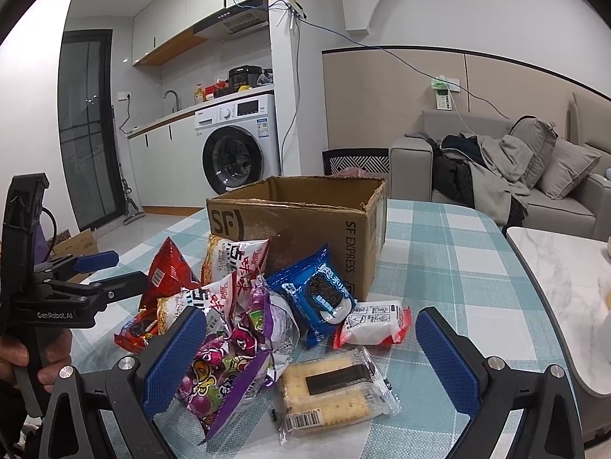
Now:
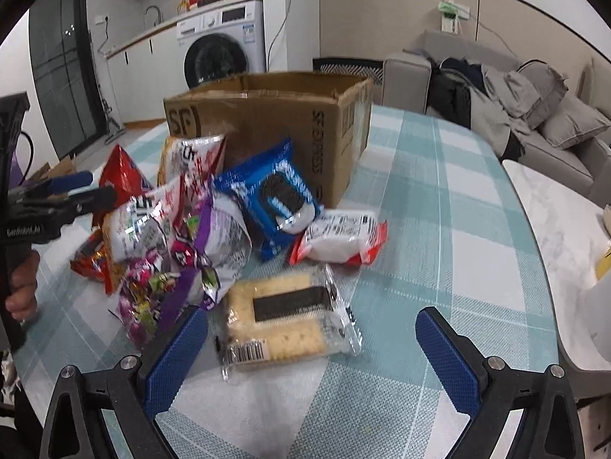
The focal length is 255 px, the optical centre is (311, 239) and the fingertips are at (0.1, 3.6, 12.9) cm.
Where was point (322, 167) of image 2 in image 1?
[354, 267]
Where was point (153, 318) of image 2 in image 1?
[220, 392]
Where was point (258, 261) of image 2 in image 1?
[304, 348]
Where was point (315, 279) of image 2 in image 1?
[356, 359]
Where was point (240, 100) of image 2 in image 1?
[281, 209]
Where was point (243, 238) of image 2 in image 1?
[292, 329]
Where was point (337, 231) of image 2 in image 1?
[371, 319]
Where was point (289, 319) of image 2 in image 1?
[338, 391]
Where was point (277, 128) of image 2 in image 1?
[314, 235]
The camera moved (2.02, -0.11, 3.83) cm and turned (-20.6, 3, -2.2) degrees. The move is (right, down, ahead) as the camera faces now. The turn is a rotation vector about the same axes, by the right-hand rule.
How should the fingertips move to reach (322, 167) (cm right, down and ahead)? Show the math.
In image 1: (354, 267)
Lens distortion: small
Without the rotation = (354, 267) rotated by (20.6, -3, 2.2) degrees = (342, 175)
Shift in x = 342 - 322 = 20 px
Pixels from centre = 342 - 311 = 31 px
Depth = (focal length * move right - pixels from centre * move ahead) / shift = (255 * 2.02 - 31 * 3.83) / 20 = (515.1 - 118.73) / 20 = 396.37 / 20 = 19.8 cm
Right of the camera = (x - centre x) * depth / focal length = (322 - 311) * 19.8 / 255 = 0.9 cm
Down from the camera = (y - centre y) * depth / focal length = (167 - 239) * 19.8 / 255 = -5.6 cm
From the fingertips = (right, down, depth) - fingertips = (0.9, -5.6, 19.8) - (0.1, 3.6, 12.9) = (0.8, -9.2, 6.9) cm
Would the fingertips close on that exact spot? no
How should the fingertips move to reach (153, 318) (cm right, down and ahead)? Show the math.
In image 1: (220, 392)
Lens distortion: too large to triangulate
Depth ≈ 11.7 cm
Right of the camera ≈ -8.9 cm
Down from the camera ≈ 4.4 cm
From the fingertips = (right, down, depth) - fingertips = (-8.9, 4.4, 11.7) - (0.1, 3.6, 12.9) = (-9.0, 0.8, -1.2) cm
Would the fingertips close on that exact spot? no
